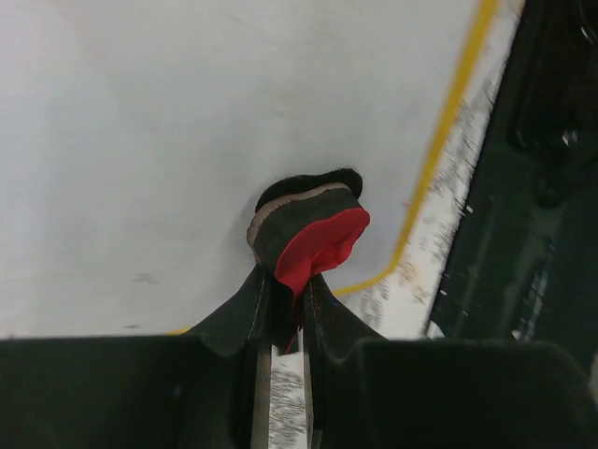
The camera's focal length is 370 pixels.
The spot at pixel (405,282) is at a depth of 22.1 cm.
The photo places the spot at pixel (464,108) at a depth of 22.1 cm.
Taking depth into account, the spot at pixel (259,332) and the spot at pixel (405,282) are 15.9 cm apart.
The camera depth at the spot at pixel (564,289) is 23.5 cm.
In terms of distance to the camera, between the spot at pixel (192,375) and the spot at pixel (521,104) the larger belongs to the spot at pixel (521,104).
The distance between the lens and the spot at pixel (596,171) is 22.3 cm.
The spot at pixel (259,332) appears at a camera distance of 8.1 cm.
